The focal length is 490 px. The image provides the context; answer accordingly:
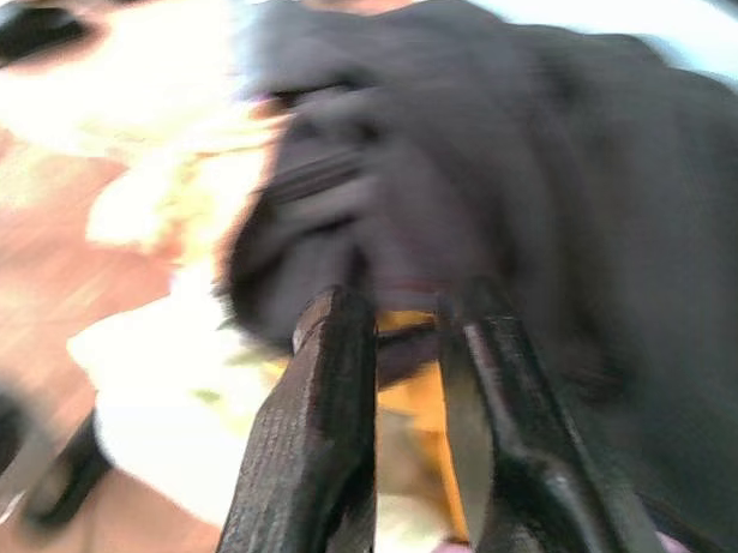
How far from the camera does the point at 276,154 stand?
0.544ft

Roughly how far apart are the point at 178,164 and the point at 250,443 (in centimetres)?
16.4

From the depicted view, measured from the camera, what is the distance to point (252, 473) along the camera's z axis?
0.06 m

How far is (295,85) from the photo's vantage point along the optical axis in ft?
0.62

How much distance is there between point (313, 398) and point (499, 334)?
0.03 m

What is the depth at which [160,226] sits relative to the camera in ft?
0.61

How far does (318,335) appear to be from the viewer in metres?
0.08

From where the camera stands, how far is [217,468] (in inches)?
6.38

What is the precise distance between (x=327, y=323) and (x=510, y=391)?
0.103ft

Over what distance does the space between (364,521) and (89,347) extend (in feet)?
0.53

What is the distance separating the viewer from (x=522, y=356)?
0.07m

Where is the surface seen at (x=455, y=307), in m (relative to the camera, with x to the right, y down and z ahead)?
(0.015, 0.005, 0.082)

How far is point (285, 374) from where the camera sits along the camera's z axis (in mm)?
76

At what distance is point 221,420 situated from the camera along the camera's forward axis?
0.16 meters

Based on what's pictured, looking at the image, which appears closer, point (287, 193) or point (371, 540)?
point (371, 540)

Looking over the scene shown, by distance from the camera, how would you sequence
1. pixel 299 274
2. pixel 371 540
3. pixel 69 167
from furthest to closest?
pixel 69 167, pixel 299 274, pixel 371 540

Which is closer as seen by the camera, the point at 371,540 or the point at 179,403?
the point at 371,540

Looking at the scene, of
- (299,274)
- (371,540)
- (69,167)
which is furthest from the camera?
(69,167)

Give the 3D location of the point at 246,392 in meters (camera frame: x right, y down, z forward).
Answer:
(-0.040, 0.038, 0.157)

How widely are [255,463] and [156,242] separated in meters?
0.14

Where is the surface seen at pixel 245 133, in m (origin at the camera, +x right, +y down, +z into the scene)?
(-0.051, -0.059, 0.197)

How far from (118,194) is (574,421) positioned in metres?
0.20
